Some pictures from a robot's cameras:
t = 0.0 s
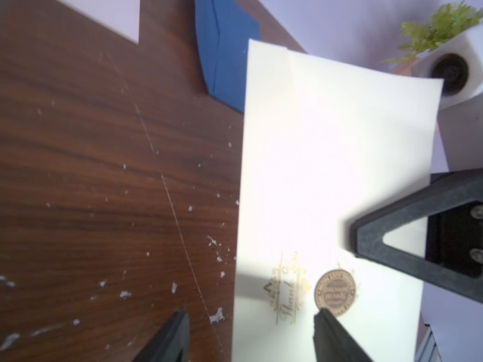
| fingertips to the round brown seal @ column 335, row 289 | 4 centimetres |
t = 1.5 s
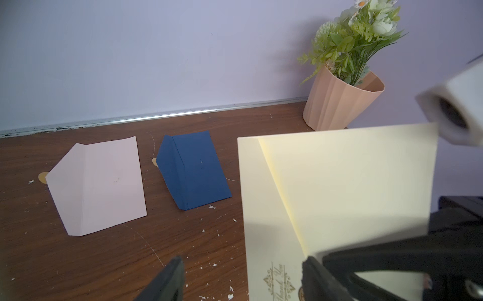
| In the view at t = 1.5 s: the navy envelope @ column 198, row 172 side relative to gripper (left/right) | Left |
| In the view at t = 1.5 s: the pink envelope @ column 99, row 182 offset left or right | Left: 31 centimetres |
